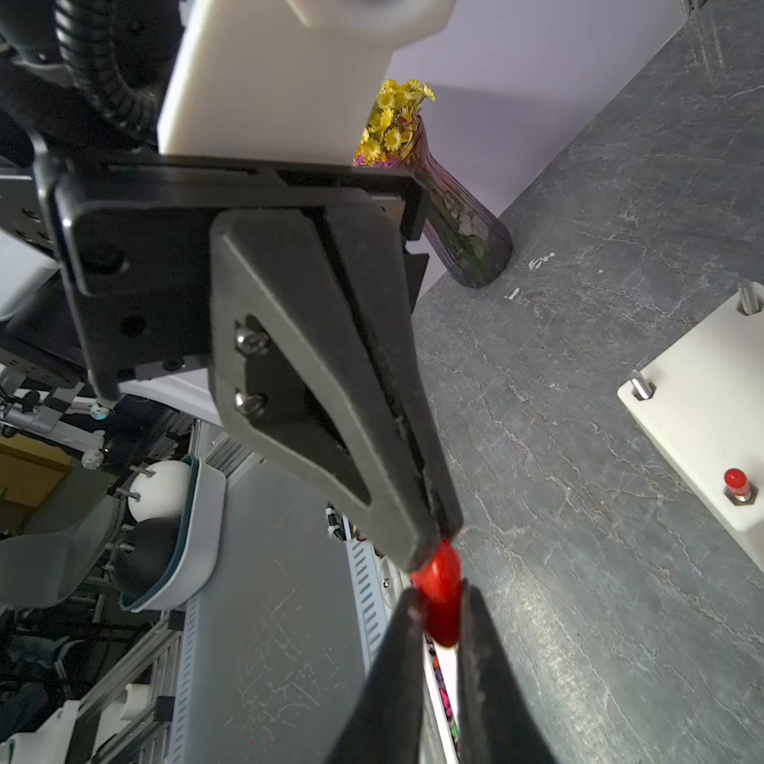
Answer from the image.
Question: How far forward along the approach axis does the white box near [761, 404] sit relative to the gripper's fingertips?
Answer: 14.6 centimetres

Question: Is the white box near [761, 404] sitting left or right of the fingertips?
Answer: right

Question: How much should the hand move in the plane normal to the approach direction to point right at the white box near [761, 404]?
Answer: right: 18.0 centimetres; down: 3.5 centimetres

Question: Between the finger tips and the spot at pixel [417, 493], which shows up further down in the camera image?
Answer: the finger tips

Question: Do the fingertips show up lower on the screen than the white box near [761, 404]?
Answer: yes

